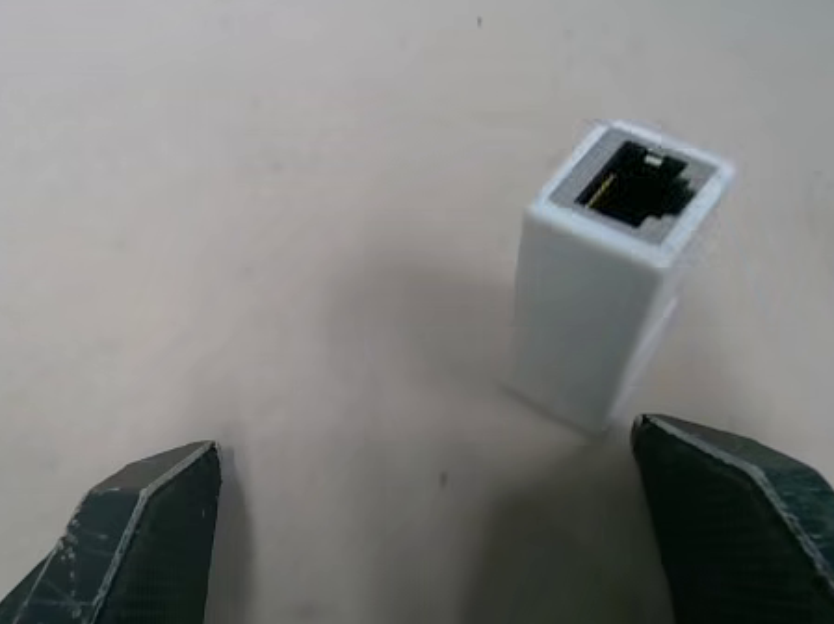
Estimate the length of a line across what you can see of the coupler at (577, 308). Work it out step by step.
True size ≈ 3.9 cm
Opposite edges: (533, 406), (656, 134)
Size in the image = √((656 − 533)² + (406 − 134)²) = 299 px
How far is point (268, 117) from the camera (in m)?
0.144
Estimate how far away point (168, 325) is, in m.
0.120
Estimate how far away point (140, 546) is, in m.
0.069
